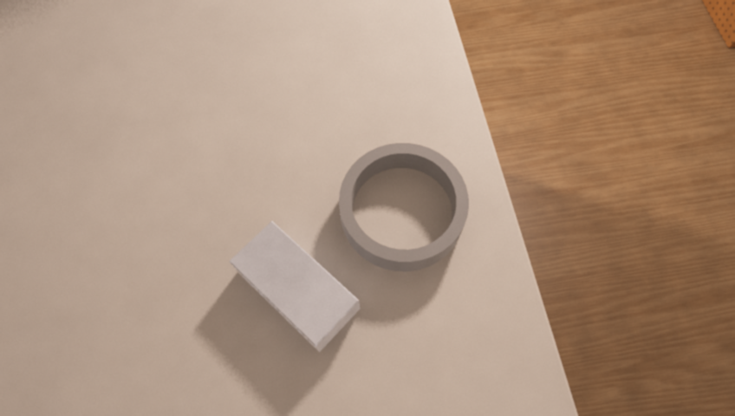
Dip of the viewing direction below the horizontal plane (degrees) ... 67
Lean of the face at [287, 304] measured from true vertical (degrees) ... 90
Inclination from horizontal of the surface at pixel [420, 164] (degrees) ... 90
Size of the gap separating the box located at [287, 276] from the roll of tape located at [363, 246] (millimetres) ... 29
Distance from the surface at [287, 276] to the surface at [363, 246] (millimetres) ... 56
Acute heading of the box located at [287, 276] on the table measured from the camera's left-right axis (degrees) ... 43
